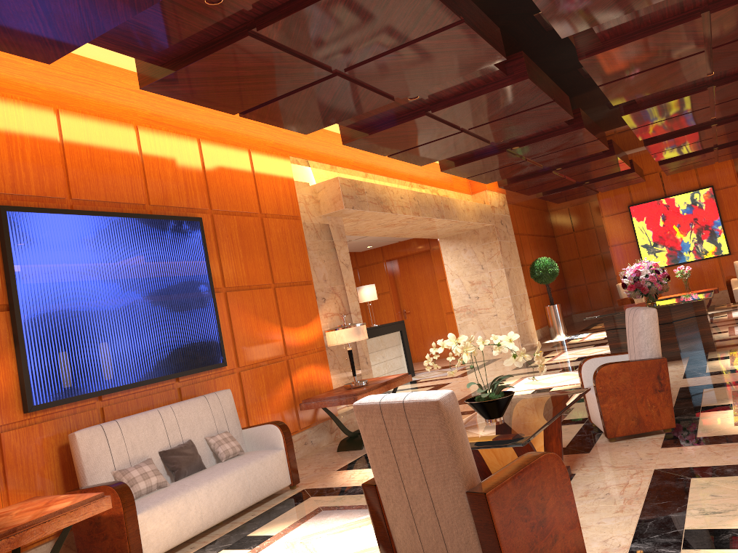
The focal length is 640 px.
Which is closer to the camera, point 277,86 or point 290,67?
point 290,67

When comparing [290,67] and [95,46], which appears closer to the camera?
[290,67]

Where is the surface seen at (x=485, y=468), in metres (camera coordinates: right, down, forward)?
(0.75, 1.23, 4.20)

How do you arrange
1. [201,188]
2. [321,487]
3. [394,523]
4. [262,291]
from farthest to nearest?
[262,291] > [201,188] > [321,487] > [394,523]

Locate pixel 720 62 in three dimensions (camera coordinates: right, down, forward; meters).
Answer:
(3.82, -2.32, 6.91)

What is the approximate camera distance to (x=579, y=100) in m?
10.6

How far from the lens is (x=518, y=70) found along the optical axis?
6.23 metres

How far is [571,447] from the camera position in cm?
517

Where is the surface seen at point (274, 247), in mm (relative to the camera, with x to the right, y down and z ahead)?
(-1065, -329, 7251)

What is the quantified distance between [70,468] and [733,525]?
4.16m

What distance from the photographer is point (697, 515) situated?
132 inches

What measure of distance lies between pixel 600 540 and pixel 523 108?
5093mm

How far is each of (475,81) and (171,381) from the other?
3.99 metres

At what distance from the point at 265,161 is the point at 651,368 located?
15.2 feet

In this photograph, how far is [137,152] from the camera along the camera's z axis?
5.75m

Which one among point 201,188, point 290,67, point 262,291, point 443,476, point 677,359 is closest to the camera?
point 443,476

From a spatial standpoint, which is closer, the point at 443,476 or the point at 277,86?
the point at 443,476

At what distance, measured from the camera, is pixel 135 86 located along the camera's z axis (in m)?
5.93

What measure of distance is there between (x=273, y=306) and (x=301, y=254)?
92cm

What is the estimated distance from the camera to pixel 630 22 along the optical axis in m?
5.50

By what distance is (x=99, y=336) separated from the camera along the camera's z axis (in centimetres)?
500

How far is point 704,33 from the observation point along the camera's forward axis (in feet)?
19.6

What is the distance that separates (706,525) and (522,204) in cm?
1463
